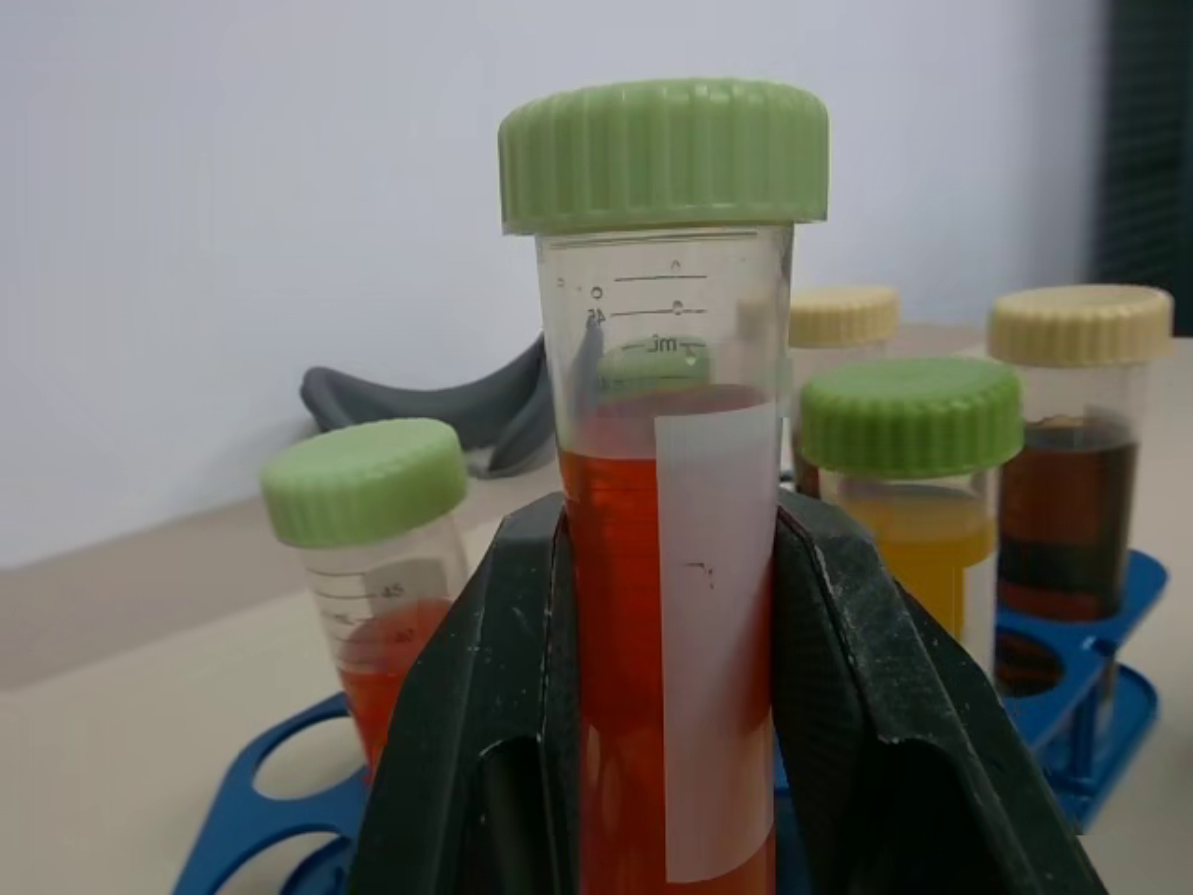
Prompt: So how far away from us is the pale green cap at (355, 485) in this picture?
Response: It's 12.6 cm away.

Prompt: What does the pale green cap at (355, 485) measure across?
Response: I'd say 3.7 cm.

